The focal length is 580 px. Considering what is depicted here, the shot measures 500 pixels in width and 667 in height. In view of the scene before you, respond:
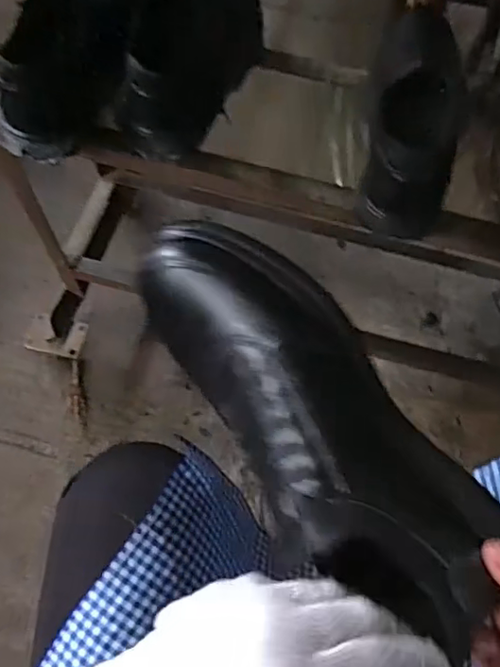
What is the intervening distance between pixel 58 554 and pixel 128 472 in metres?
0.092

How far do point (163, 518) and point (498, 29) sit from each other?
128.1 centimetres

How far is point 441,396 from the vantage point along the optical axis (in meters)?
1.087

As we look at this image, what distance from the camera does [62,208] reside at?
4.743ft

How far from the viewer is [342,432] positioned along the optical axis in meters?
0.317

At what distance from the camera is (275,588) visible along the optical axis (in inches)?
10.25

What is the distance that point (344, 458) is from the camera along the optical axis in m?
0.311

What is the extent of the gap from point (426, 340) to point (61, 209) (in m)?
0.923

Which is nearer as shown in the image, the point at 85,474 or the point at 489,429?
the point at 85,474

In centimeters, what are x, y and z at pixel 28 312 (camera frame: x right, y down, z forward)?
(-45.0, -4.1, 119.3)

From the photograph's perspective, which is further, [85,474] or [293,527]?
[85,474]

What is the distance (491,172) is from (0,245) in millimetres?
906

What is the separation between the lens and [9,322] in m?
1.183

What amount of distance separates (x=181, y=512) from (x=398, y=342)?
0.728 meters

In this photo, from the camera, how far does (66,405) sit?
1043 mm

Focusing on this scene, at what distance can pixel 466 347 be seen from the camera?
110.0 cm

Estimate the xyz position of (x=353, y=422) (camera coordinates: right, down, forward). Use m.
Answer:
(0.058, 0.050, 0.322)

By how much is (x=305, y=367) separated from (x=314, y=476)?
0.219 feet

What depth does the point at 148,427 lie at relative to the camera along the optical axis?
1035 millimetres

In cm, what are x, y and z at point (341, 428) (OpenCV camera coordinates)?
(5.1, 5.3, 31.7)

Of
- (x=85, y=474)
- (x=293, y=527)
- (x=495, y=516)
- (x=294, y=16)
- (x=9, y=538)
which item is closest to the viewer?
(x=293, y=527)

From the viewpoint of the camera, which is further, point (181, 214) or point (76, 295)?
point (181, 214)

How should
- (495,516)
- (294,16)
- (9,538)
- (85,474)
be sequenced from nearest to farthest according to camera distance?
(495,516) < (85,474) < (9,538) < (294,16)
